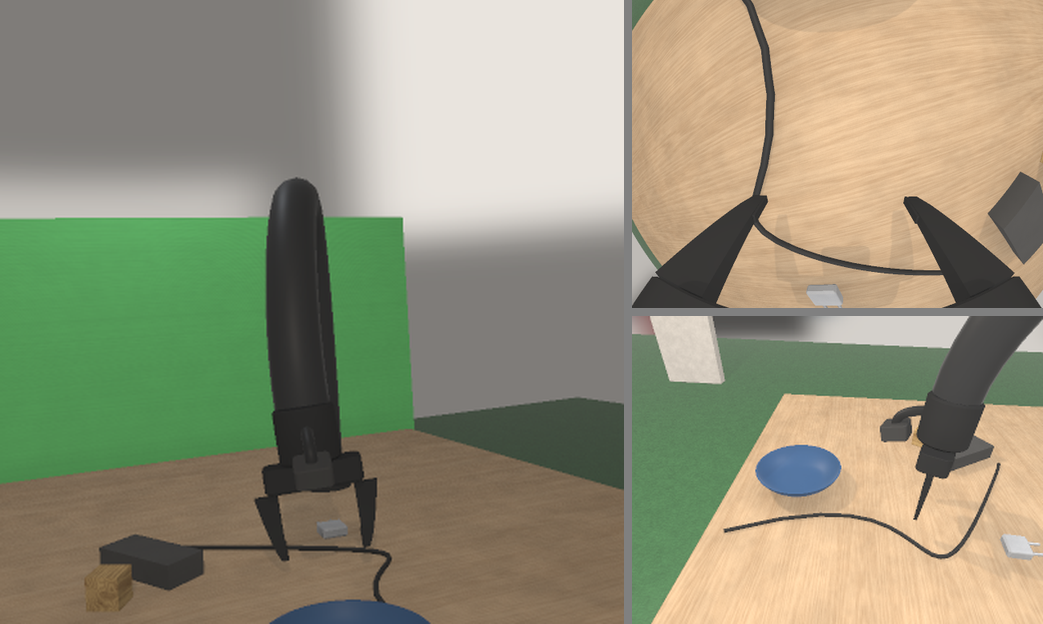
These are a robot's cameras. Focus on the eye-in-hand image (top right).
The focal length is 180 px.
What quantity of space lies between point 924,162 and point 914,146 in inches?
0.60

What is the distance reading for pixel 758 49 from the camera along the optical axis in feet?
0.369

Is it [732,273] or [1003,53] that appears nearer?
[1003,53]

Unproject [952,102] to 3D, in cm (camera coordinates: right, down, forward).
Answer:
(8.3, -3.7, 11.0)

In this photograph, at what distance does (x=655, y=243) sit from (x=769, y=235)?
362 millimetres

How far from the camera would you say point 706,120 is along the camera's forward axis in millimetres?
131

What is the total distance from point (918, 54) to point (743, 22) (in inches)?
5.39

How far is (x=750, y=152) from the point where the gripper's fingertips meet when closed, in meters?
0.079

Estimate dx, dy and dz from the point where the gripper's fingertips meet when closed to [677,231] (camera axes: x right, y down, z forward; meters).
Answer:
(-0.241, 0.088, 0.074)

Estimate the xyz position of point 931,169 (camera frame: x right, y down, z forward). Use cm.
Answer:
(7.1, 1.2, 12.4)

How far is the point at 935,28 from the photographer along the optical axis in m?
0.097

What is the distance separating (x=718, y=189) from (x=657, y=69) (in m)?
0.166

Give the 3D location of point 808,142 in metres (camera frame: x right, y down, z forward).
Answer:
(-0.021, -0.008, 0.128)

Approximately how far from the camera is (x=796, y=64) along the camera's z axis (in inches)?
4.48

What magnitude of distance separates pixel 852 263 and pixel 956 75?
0.598 ft

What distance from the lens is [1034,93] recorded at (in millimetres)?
94

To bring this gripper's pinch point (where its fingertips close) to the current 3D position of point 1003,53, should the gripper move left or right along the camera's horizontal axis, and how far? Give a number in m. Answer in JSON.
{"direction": "right", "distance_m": 0.142}

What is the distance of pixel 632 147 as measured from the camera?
156mm

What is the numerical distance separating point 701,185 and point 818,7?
19.3 cm

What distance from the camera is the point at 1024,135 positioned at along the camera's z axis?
10.6 cm

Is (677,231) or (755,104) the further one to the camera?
(677,231)

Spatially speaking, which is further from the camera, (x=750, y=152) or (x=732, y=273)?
(x=732, y=273)

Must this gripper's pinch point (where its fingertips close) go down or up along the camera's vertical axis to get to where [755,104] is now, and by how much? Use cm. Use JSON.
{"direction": "up", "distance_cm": 6.6}

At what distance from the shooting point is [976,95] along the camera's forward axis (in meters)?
0.106

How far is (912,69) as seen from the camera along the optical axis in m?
0.108
